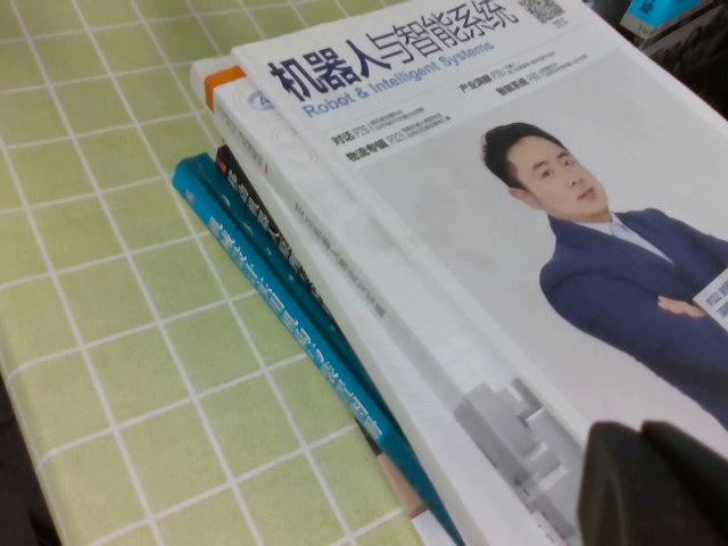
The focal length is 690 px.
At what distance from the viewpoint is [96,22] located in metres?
0.432

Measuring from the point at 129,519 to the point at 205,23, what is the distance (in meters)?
0.313

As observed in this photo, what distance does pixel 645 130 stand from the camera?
1.119 feet

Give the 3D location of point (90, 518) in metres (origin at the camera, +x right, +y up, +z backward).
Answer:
(-0.109, -0.098, -0.286)

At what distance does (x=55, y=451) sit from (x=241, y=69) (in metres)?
0.186

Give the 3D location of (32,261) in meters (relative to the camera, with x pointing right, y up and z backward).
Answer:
(-0.159, 0.010, -0.340)

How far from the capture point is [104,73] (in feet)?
1.350

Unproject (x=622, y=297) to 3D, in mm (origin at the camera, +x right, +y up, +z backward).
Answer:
(108, -7, -280)

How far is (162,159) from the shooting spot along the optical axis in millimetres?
387

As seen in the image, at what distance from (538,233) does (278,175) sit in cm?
11.3

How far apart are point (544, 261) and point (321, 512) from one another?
146 millimetres

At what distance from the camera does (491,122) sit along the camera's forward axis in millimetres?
324

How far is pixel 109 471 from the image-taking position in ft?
0.974

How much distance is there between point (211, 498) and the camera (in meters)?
0.299

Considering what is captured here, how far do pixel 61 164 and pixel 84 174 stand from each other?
13 mm

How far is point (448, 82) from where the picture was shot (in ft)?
1.094

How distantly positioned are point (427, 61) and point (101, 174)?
183mm

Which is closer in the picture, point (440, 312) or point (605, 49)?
point (440, 312)

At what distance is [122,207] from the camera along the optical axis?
0.366 metres
